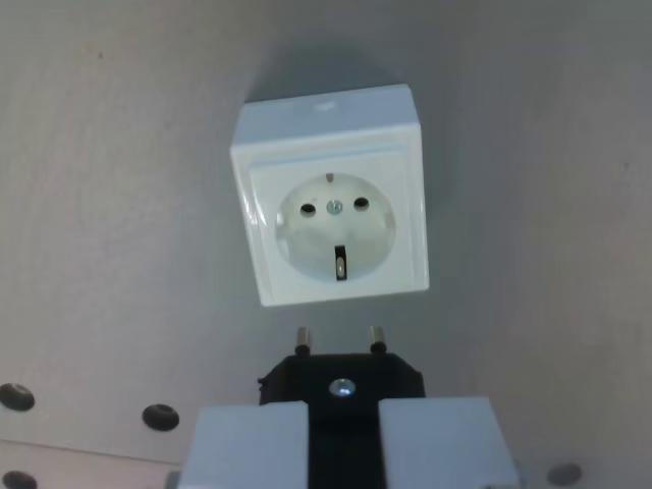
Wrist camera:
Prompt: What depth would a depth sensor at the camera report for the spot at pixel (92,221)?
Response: Along the camera's viewing axis, the spot at pixel (92,221) is 256 mm out.

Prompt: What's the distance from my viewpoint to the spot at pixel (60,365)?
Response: The range from the camera to the spot at pixel (60,365) is 291 mm.

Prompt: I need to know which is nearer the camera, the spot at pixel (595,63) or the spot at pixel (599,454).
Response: Between the spot at pixel (599,454) and the spot at pixel (595,63), the nearer to the camera turns out to be the spot at pixel (595,63).

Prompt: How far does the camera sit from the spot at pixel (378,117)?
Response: Along the camera's viewing axis, the spot at pixel (378,117) is 197 mm out.

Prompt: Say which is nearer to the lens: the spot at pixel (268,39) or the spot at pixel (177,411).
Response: Between the spot at pixel (268,39) and the spot at pixel (177,411), the one closer to the camera is the spot at pixel (268,39).

